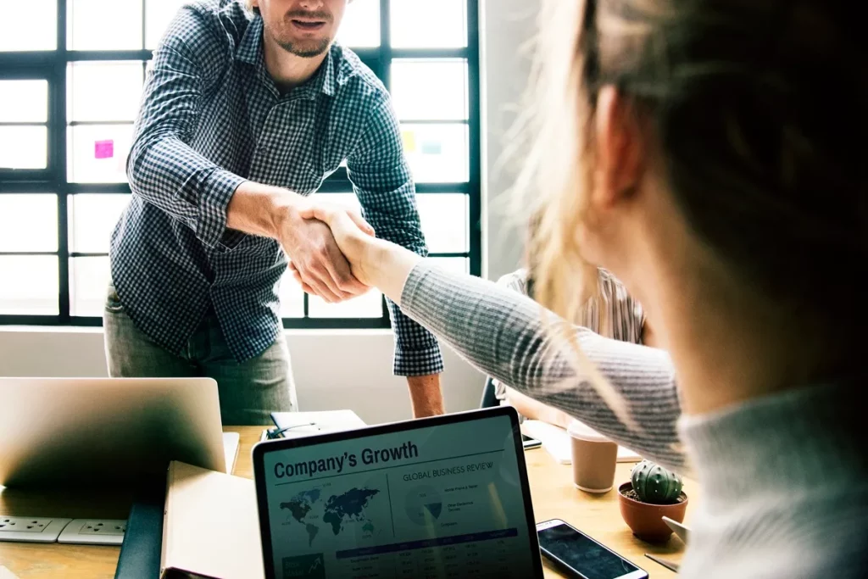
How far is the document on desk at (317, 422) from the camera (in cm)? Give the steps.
Edge pixels: (268, 430), (366, 425)
Actual size parallel to the image plane ≈ 20.2 cm
Apparent size = √((366 - 268)² + (430 - 425)²) = 98 px
Focal length ≈ 620 px
Depth = focal length · actual size / apparent size = 620 · 20.2 / 98 = 127.8 cm
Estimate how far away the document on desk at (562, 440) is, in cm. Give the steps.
Edge pixels: (521, 423), (640, 459)
Actual size parallel to the image plane ≈ 27.0 cm
Apparent size = √((640 - 521)² + (459 - 423)²) = 124 px
Depth = focal length · actual size / apparent size = 620 · 27.0 / 124 = 135.0 cm
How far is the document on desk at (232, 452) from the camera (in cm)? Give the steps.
Edge pixels: (229, 432), (232, 473)
Actual size parallel to the image plane ≈ 8.3 cm
Apparent size = √((232 - 229)² + (473 - 432)²) = 41 px
Depth = focal length · actual size / apparent size = 620 · 8.3 / 41 = 125.5 cm
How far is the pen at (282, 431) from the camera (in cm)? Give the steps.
Edge pixels: (263, 431), (315, 424)
Actual size parallel to the image plane ≈ 10.4 cm
Apparent size = √((315 - 263)² + (431 - 424)²) = 52 px
Depth = focal length · actual size / apparent size = 620 · 10.4 / 52 = 124.0 cm
